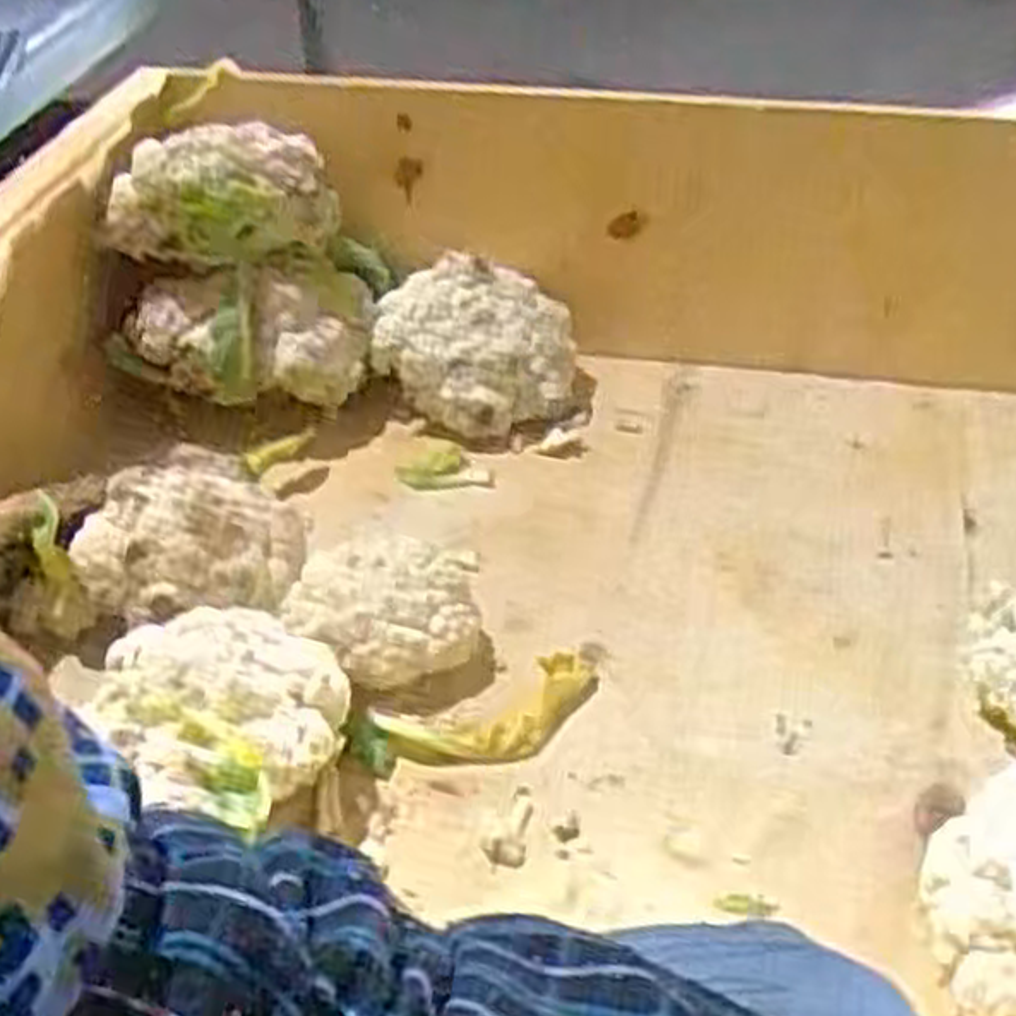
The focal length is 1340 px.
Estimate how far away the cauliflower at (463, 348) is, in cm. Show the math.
Endpoints: (370, 348), (577, 348)
Real size ≈ 19.1 cm
Size in pixels = 577 - 370 = 207 px
Depth = focal length × real size / size in pixels = 1340 × 19.1 / 207 = 123.6 cm
